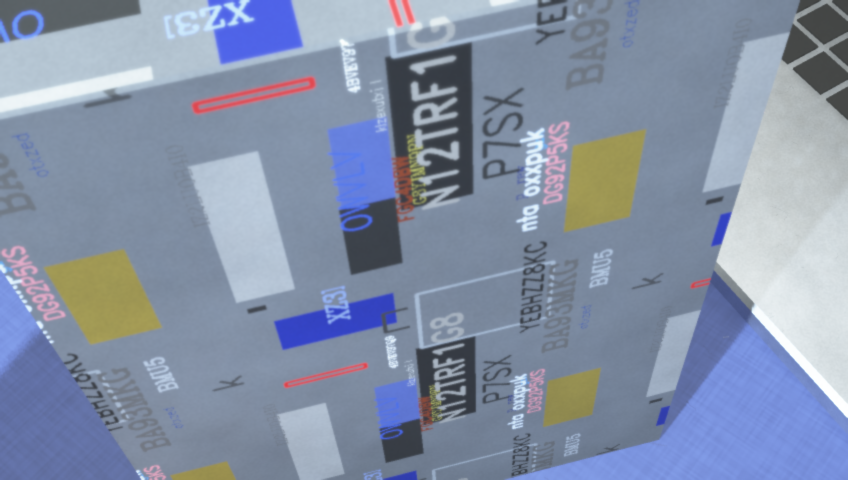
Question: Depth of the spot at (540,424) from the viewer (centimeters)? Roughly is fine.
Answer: 35

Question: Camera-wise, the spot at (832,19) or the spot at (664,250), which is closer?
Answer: spot at (664,250)

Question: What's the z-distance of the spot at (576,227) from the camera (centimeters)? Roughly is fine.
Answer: 26

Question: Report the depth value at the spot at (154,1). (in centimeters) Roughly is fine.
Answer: 20

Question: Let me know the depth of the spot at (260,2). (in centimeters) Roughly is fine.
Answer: 20

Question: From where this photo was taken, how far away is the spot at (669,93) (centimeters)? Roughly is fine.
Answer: 23

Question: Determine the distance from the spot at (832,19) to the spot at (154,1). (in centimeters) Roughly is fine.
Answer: 35

